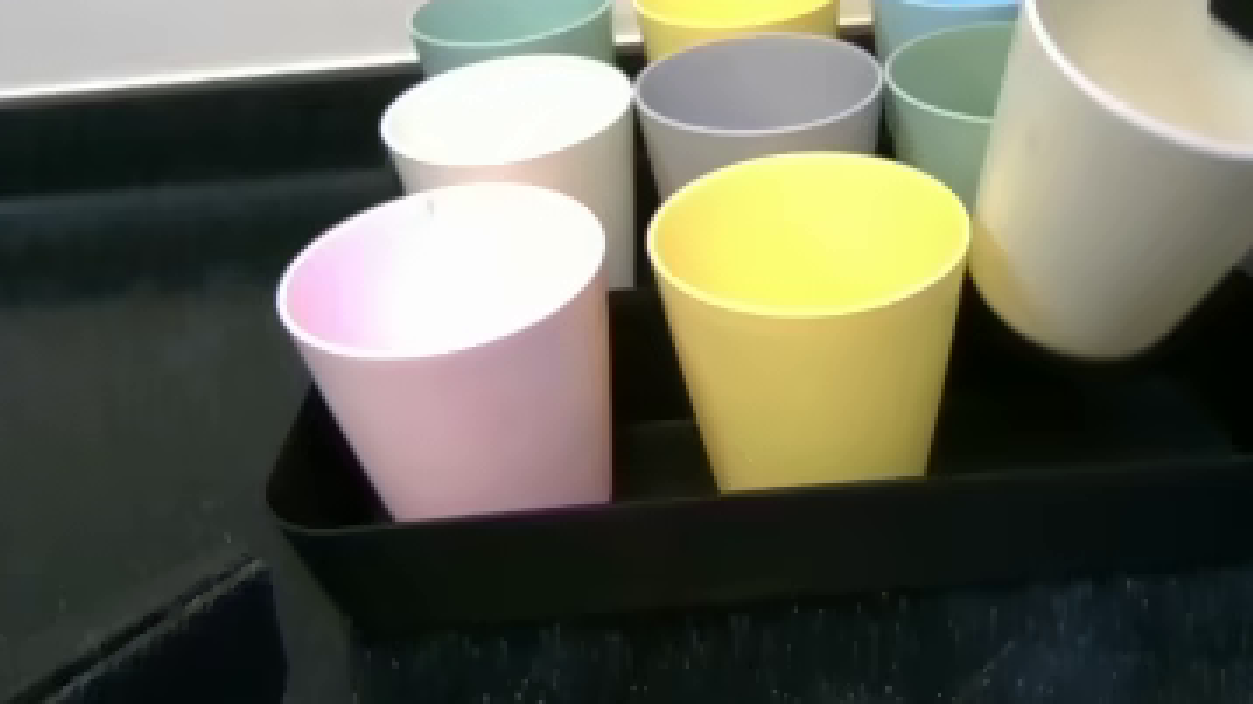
the yellow cup at column 810, row 243 depth from viewpoint:
312 millimetres.
depth reading for the black tray at column 1191, row 481:
269 millimetres.
the yellow cup at column 810, row 243 aperture needed:
65 millimetres.
farther target (the pink cup at column 446, row 288, the white cup at column 1146, row 145):
The pink cup.
the pink cup at column 446, row 288_width:
67 millimetres.
